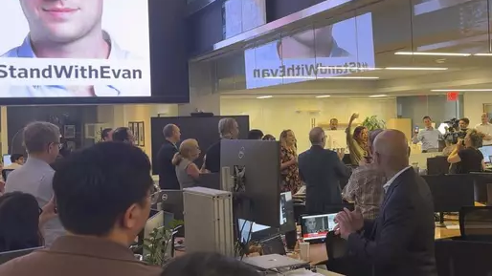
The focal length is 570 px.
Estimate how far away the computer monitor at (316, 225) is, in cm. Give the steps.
Edge pixels: (300, 224), (336, 224)
Actual size ≈ 26.4 cm
Size in pixels = 336 − 300 = 36 px
Depth = focal length × actual size / size in pixels = 570 × 26.4 / 36 = 418.0 cm
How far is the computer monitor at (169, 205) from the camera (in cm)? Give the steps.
Edge pixels: (177, 189), (177, 219)
Actual size ≈ 21.3 cm
Size in pixels = 219 − 189 = 30 px
Depth = focal length × actual size / size in pixels = 570 × 21.3 / 30 = 404.7 cm
